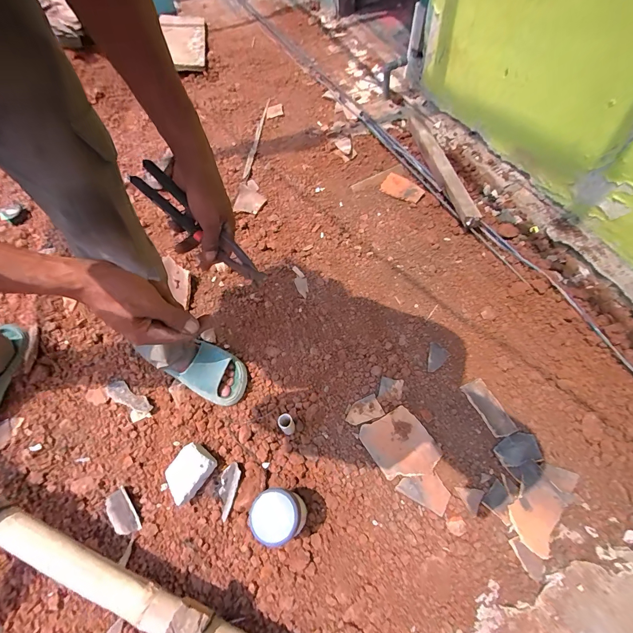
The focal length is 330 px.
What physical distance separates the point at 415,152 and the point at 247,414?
117.4 cm

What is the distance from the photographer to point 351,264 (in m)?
1.071

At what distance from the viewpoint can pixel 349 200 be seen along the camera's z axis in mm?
1211

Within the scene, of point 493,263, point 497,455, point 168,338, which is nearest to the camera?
point 168,338

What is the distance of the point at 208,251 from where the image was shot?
0.460 m

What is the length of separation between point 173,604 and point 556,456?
81.6 cm

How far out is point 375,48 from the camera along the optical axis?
168.3 centimetres

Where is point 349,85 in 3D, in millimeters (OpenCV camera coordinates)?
(151, -1068, 1543)

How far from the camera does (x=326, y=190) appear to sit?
128.2cm

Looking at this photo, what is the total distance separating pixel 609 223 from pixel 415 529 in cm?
93.0

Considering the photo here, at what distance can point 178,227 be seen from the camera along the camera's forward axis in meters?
0.482

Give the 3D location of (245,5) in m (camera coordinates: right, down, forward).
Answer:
(-0.456, -2.001, 2.144)

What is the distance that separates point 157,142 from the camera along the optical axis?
144.0cm

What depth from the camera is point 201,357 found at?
2.739 ft

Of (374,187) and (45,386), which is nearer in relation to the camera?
(45,386)

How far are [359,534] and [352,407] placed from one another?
0.873ft

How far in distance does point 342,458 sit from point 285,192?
0.947 metres

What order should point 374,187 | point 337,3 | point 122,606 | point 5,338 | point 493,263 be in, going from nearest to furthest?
point 122,606
point 5,338
point 493,263
point 374,187
point 337,3

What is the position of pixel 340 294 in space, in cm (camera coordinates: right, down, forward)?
(7.2, -6.7, 101.3)

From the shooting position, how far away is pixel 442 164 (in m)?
1.189

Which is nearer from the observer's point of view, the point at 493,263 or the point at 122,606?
the point at 122,606

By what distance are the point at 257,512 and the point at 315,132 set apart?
4.531 ft
